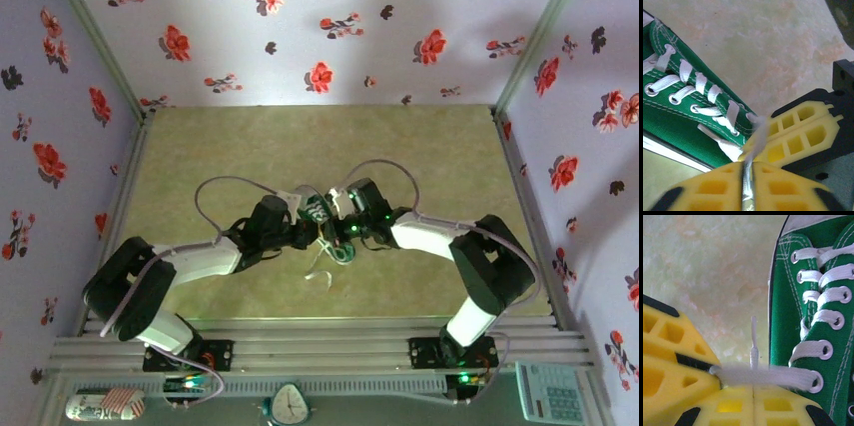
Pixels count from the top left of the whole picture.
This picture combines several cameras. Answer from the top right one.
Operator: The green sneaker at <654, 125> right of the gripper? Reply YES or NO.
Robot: NO
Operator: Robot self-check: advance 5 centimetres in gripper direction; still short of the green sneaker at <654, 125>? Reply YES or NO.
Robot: NO
